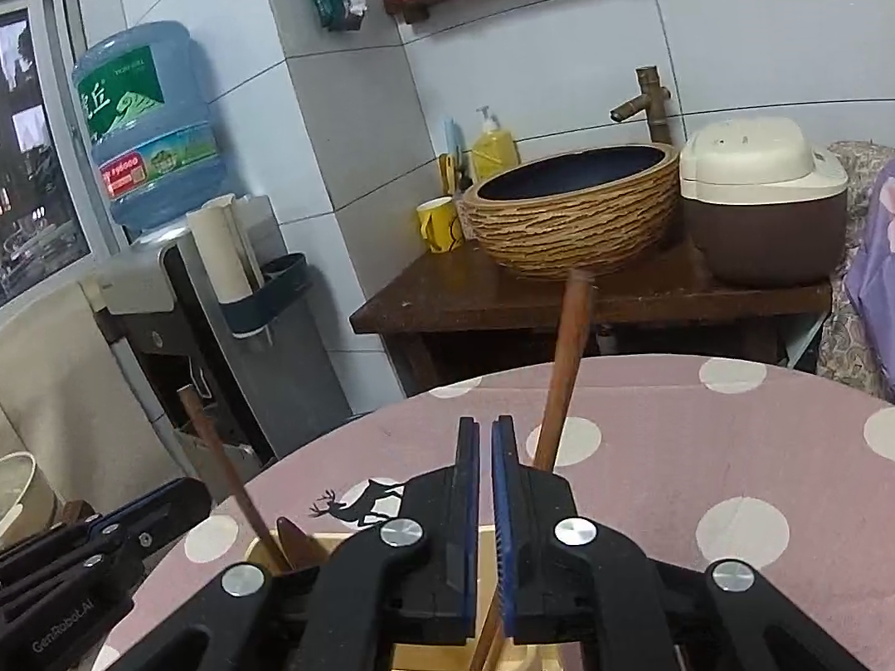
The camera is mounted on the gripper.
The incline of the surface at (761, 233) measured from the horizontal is 79 degrees.
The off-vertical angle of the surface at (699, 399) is 90 degrees.
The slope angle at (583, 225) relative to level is 81 degrees.
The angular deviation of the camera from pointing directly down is 65 degrees.
